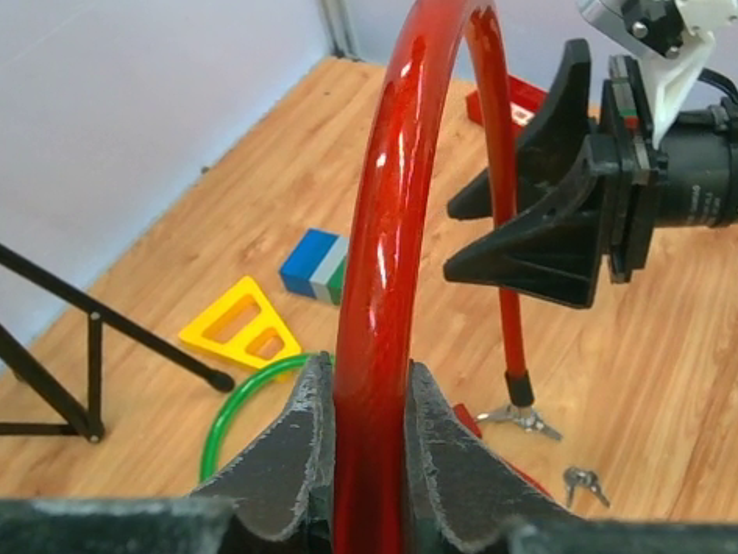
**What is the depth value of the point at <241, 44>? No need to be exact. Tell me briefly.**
It's roughly 0.88 m from the lens.

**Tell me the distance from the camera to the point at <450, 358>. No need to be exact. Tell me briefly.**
I'd estimate 0.61 m.

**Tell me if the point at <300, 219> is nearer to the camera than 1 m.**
yes

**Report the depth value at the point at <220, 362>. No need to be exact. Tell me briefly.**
Its depth is about 0.66 m.

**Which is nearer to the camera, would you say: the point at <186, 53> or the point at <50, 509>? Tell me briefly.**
That's the point at <50, 509>.

